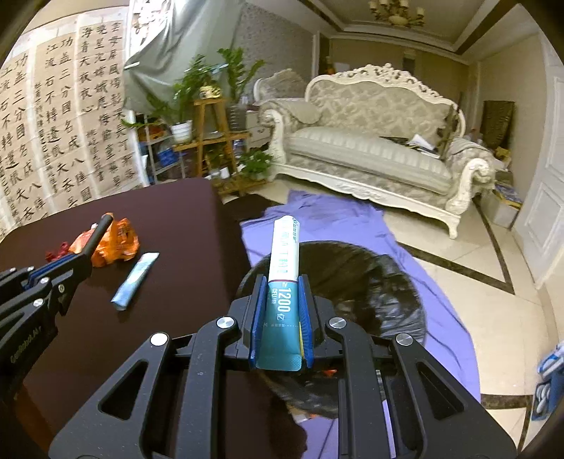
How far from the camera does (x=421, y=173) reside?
117.5 cm

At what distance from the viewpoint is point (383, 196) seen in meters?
1.430

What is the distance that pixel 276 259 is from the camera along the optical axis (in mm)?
125

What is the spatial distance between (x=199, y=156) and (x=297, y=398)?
1.427 meters

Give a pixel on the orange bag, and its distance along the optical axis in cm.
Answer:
[118, 244], 19.9 cm

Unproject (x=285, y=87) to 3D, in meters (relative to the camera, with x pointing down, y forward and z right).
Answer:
(-2.296, 3.006, 0.044)

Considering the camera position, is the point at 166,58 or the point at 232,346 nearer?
the point at 232,346

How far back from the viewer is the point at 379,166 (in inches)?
51.92

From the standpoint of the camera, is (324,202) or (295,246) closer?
(295,246)

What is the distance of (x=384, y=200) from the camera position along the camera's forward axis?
1.435 metres

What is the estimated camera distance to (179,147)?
1220 mm

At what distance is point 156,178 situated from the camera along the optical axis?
4.602 feet

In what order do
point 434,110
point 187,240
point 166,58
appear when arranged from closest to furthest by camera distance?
point 187,240, point 166,58, point 434,110

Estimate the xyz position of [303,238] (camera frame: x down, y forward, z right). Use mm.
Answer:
(57, 1242, 116)

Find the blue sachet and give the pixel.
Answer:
(136,279)

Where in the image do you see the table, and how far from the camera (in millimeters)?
(176,230), 281 millimeters

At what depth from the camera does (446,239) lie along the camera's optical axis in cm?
124.6

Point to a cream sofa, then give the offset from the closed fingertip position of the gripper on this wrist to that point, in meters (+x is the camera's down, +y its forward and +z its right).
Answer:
(370, 148), offset (-0.578, 1.199, 0.595)

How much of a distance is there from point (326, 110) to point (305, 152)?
0.705 m

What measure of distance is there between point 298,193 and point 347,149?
20.25 inches

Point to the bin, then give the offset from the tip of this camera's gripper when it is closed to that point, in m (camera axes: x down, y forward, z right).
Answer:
(370, 279), offset (0.050, 0.215, 0.149)

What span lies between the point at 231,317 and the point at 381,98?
2.155 m
